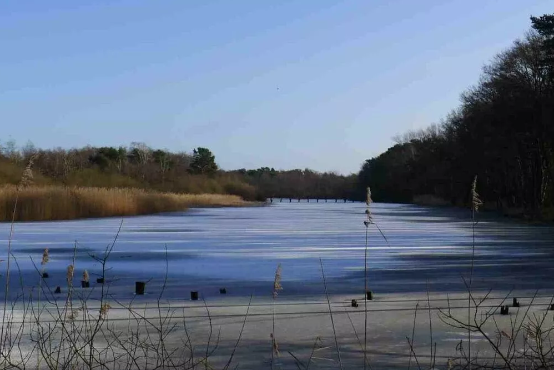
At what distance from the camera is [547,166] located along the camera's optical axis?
40.0 metres

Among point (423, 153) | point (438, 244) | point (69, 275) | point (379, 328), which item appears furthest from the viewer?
point (423, 153)

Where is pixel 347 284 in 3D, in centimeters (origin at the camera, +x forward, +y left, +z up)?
(942, -87, -124)

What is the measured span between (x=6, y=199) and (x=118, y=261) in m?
17.7

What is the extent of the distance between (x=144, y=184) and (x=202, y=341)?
5645 centimetres

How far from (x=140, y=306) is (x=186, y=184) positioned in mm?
60765

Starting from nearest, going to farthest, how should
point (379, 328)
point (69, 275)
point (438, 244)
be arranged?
point (69, 275), point (379, 328), point (438, 244)

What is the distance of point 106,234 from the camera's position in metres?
20.3

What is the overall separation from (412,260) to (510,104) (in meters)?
23.4

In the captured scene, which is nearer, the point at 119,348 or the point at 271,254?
the point at 119,348

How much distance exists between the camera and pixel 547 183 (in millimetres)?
40021

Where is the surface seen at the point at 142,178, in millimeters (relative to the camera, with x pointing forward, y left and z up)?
(71267, 12595, 651)

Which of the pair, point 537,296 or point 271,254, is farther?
point 271,254

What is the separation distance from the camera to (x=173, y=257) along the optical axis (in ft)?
44.8

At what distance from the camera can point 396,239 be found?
19.5m

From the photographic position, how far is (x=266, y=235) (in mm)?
20842

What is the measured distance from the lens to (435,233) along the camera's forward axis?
75.6ft

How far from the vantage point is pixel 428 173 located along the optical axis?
7212 centimetres

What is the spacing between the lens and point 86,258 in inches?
540

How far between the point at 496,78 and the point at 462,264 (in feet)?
97.3

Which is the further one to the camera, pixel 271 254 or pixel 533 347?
pixel 271 254

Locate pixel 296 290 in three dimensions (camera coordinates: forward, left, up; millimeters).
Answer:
(8711, -220, -1214)

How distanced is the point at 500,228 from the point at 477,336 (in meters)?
21.0
